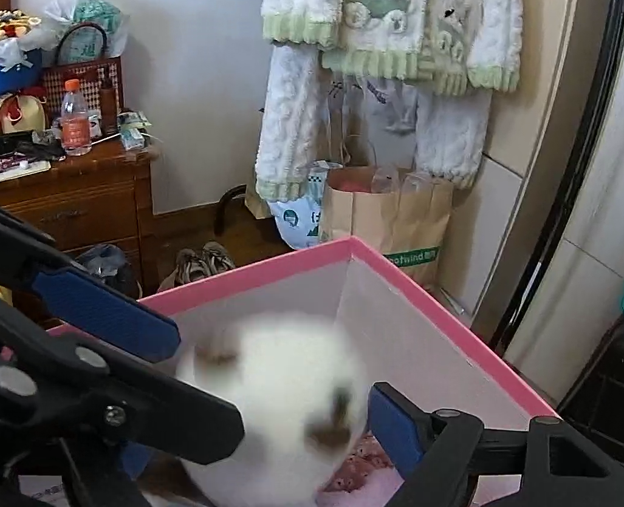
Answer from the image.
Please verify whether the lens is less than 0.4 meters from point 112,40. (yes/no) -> no
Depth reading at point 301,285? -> 0.261 meters
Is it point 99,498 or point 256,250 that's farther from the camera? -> point 256,250
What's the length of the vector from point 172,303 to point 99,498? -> 0.159 meters
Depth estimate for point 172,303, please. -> 0.212 meters
